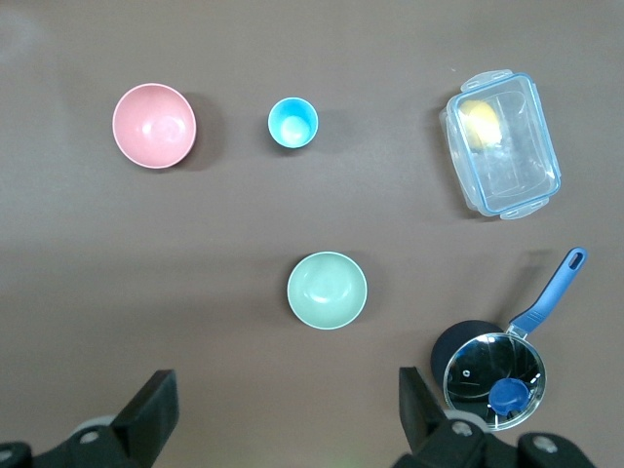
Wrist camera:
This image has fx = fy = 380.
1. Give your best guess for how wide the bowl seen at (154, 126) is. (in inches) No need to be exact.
5 in
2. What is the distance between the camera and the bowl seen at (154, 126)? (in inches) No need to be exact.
26 in
